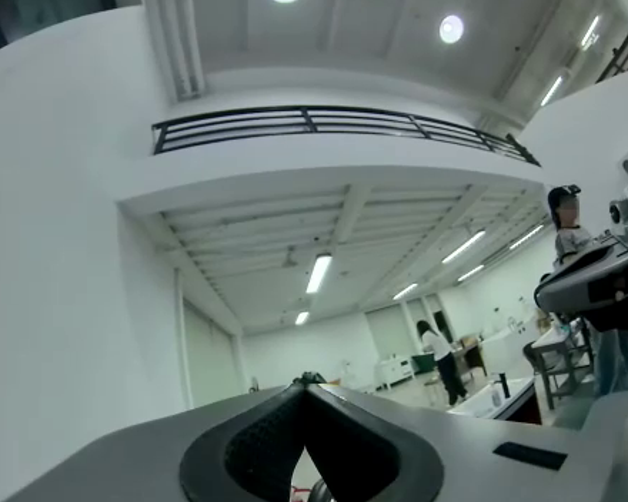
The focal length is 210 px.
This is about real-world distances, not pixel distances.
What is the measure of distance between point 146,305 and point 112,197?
2.857 feet

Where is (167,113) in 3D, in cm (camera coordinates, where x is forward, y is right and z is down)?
(247.8, -200.1, -202.4)

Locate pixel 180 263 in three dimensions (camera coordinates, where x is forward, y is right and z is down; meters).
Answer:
(2.277, -1.564, 0.110)

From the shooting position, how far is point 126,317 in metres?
1.095

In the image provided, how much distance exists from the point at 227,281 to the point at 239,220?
1426 millimetres

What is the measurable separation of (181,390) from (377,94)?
5045 mm

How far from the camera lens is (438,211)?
10.613ft

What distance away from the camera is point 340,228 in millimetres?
2709

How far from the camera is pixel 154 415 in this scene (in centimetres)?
100.5

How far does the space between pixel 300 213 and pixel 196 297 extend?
81.53 inches

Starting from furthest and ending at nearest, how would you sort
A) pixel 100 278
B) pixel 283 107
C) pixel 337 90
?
pixel 337 90 → pixel 283 107 → pixel 100 278

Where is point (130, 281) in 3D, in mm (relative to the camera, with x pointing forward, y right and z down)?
(1261, -1333, 186)

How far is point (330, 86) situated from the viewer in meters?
3.264

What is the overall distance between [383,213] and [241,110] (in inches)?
85.20

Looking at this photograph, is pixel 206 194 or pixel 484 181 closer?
pixel 206 194

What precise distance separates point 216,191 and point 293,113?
5.061 ft

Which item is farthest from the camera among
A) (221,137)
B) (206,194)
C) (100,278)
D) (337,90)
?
(337,90)

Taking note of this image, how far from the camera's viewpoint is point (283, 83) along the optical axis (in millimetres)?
3062

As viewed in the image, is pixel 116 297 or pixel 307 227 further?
pixel 307 227

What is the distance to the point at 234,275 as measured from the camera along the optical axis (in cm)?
320.1

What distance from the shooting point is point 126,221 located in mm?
1332

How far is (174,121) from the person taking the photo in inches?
80.34

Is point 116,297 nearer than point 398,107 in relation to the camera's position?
Yes
